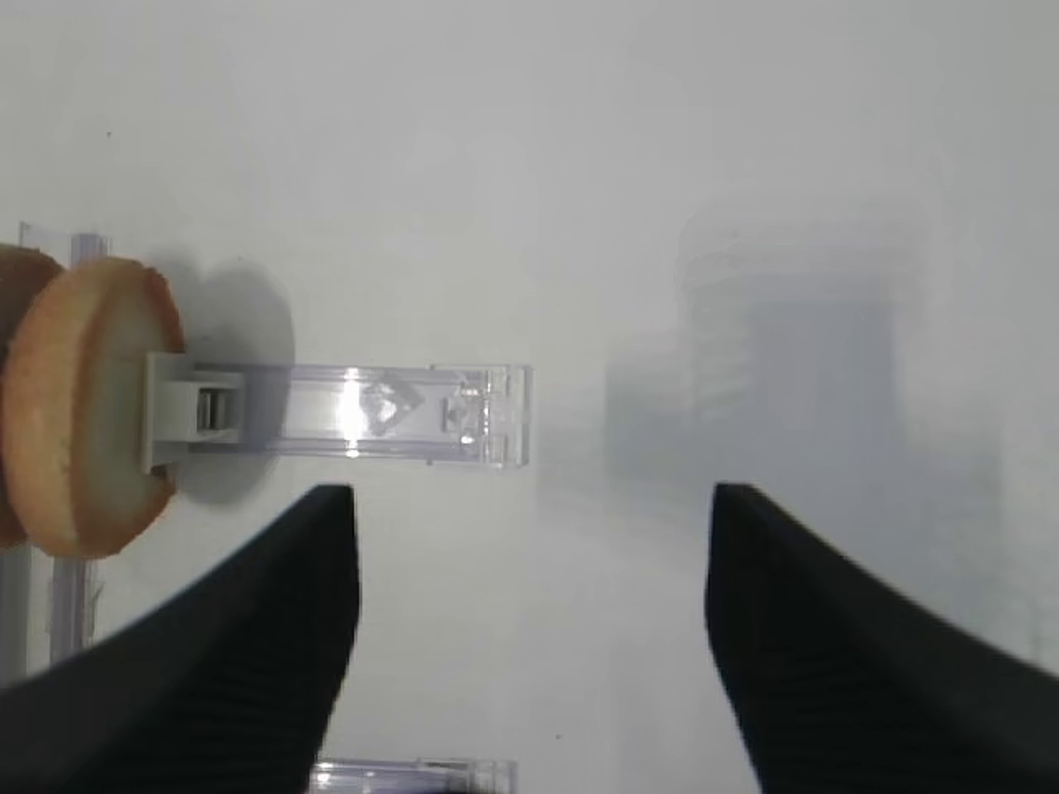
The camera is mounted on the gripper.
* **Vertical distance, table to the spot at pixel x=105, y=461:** 74 mm
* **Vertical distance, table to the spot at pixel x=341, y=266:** 0 mm
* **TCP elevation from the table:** 181 mm
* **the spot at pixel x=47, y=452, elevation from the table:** 93 mm
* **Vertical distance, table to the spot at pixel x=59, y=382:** 94 mm
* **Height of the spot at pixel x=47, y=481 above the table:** 91 mm
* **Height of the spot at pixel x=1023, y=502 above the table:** 0 mm
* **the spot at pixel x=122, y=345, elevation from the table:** 70 mm
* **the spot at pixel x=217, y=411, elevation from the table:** 24 mm
